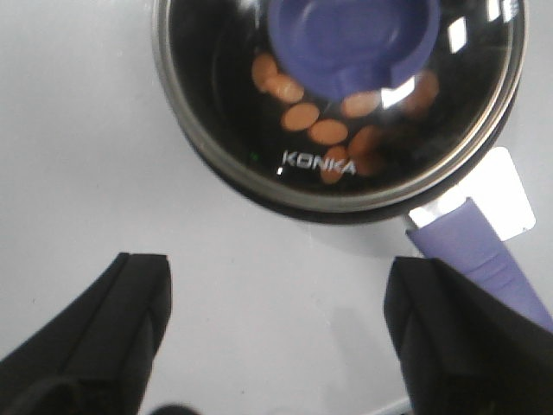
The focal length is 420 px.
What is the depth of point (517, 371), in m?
0.068
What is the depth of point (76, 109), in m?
0.297
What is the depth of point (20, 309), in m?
0.313
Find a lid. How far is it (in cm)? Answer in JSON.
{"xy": [323, 144], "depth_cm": 28.8}
